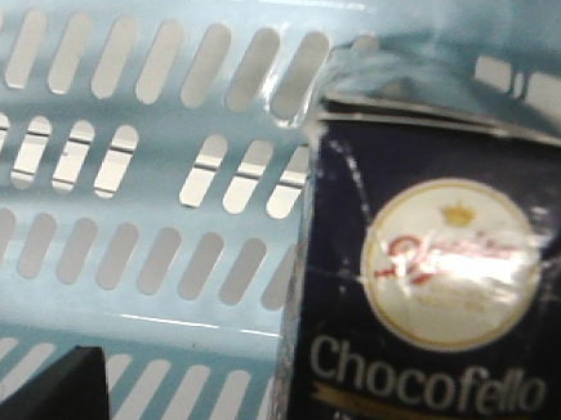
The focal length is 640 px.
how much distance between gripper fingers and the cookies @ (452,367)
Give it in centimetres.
That's about 4.6 cm.
